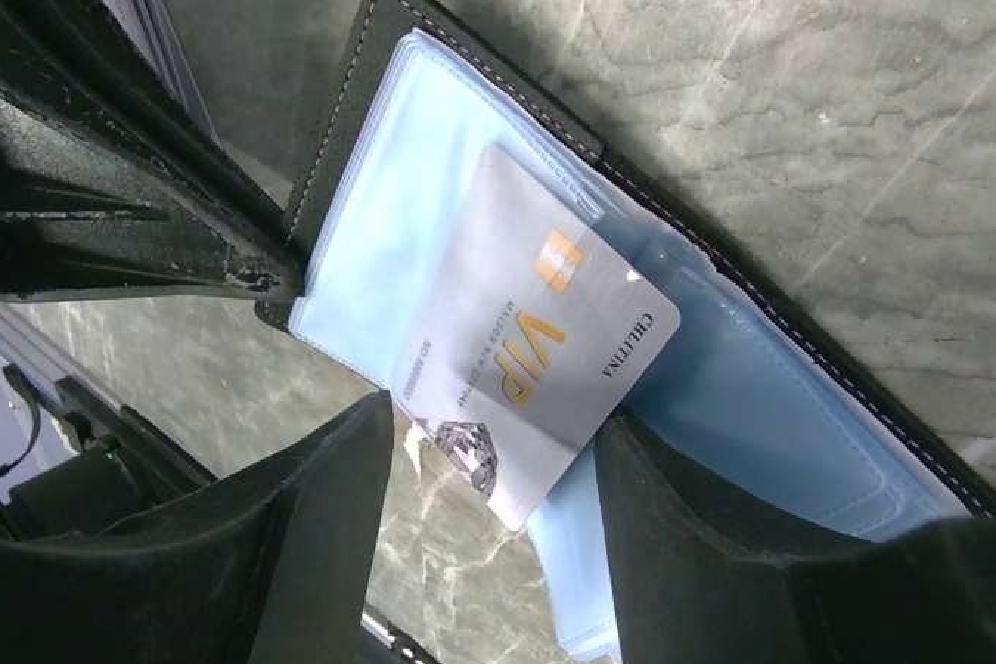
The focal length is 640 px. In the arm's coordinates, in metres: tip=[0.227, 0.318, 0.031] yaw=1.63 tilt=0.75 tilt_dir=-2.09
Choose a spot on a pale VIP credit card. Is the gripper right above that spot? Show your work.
Pale VIP credit card: pixel (545, 323)
Spot straight below the gripper: (504, 398)
Gap right in the image ≈ 0.010 m
Gap up in the image ≈ 0.023 m
Image right, in the arm's axes = (cos(yaw), sin(yaw)) = (cos(1.63), sin(1.63)) = (-0.059, 0.998)
Image up, in the arm's axes = (-sin(yaw), cos(yaw)) = (-0.998, -0.059)
Move = gap right × image right + gap up × image up = 0.010 × (-0.059, 0.998) + 0.023 × (-0.998, -0.059) = (-0.024, 0.009) m
Target = tip + move = (0.227, 0.318) + (-0.024, 0.009) = (0.203, 0.327) m
Distance to move = √((-0.024)² + 0.009²) = 0.026 m
Lined up (within 0.02 m)? 0.026 ≥ 0.02, so no
